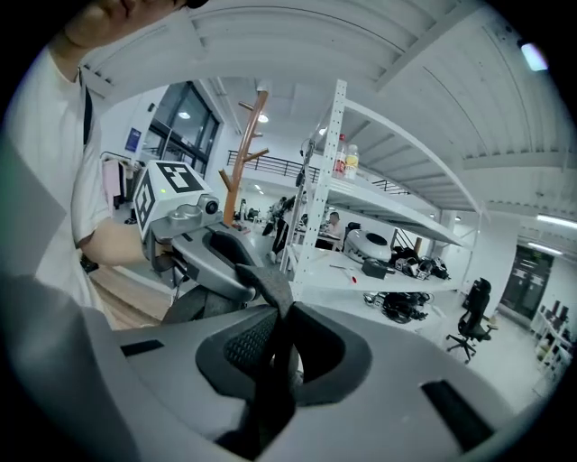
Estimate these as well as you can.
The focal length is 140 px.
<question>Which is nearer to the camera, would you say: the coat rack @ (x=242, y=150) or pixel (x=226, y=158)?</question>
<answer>coat rack @ (x=242, y=150)</answer>
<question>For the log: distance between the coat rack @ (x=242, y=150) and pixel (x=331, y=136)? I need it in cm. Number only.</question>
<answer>36</answer>
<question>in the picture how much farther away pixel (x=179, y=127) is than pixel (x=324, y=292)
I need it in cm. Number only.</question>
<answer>155</answer>
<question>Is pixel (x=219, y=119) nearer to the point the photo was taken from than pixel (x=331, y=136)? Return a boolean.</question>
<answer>False</answer>
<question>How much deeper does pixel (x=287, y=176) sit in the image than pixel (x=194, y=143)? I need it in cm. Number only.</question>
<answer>203</answer>
